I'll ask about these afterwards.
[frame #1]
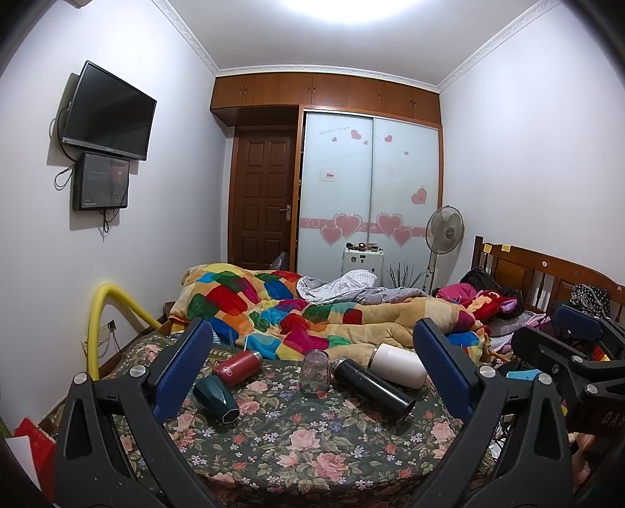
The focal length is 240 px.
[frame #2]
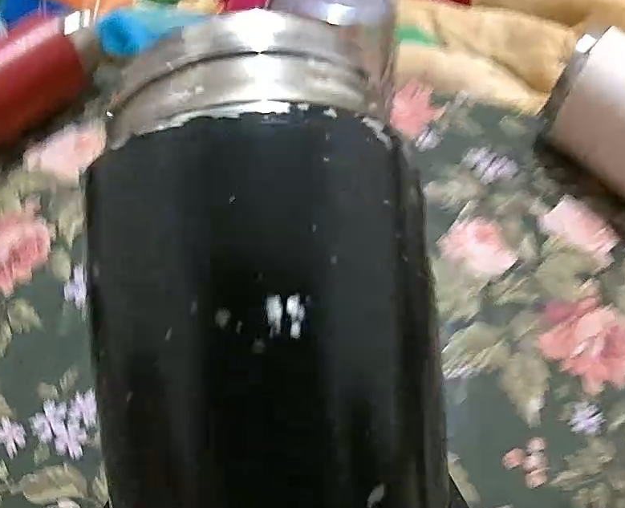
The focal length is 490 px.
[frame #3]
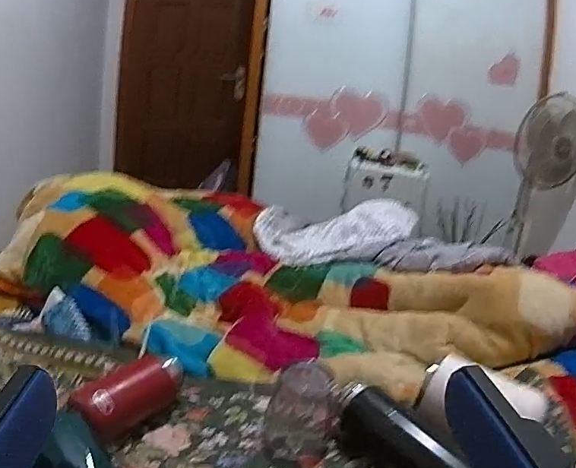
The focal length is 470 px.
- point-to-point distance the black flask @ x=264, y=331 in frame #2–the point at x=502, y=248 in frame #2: 186mm
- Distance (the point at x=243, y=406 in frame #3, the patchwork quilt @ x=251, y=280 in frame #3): 469mm
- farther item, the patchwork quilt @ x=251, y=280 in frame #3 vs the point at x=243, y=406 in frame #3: the patchwork quilt @ x=251, y=280 in frame #3
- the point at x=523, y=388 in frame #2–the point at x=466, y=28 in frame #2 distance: 516mm
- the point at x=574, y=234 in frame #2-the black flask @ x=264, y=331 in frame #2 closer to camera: the black flask @ x=264, y=331 in frame #2
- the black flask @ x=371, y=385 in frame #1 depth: 429mm
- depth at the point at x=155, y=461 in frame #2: 65mm
